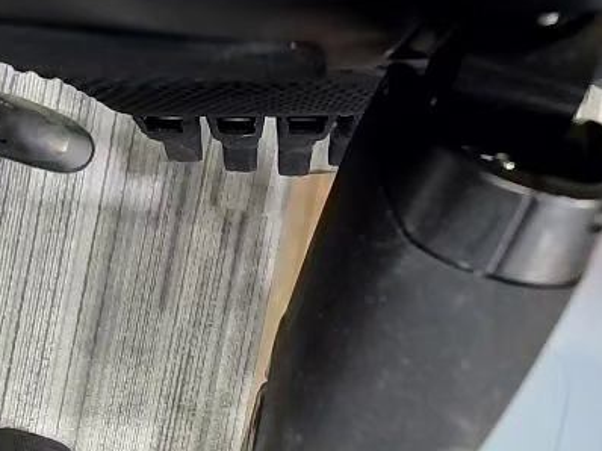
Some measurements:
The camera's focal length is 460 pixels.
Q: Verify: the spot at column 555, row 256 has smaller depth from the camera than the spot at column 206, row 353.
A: yes
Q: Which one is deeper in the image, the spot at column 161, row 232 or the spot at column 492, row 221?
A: the spot at column 161, row 232
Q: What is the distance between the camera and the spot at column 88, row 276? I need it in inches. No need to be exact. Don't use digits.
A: twenty-two inches
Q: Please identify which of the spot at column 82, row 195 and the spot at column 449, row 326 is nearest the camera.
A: the spot at column 449, row 326
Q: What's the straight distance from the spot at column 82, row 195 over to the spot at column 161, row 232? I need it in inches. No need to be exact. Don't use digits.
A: four inches
